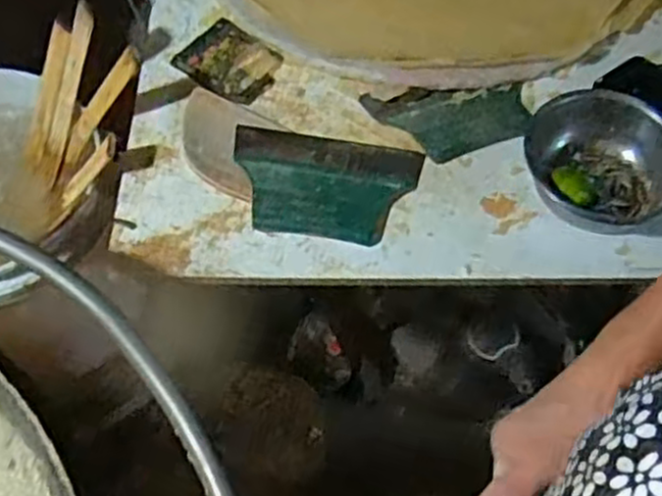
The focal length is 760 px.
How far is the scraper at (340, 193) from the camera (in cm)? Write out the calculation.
Endpoints: (233, 158), (417, 184)
Actual size ≈ 19.6 cm
Size in the image = √((417 − 233)² + (184 − 158)²) = 186 px
Depth = focal length × actual size / size in the image = 760 × 19.6 / 186 = 80.1 cm
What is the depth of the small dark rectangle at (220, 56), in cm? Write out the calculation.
Endpoints: (192, 41), (267, 89)
Actual size ≈ 10.5 cm
Size in the image = √((267 − 192)² + (89 − 41)²) = 89 px
Depth = focal length × actual size / size in the image = 760 × 10.5 / 89 = 89.7 cm
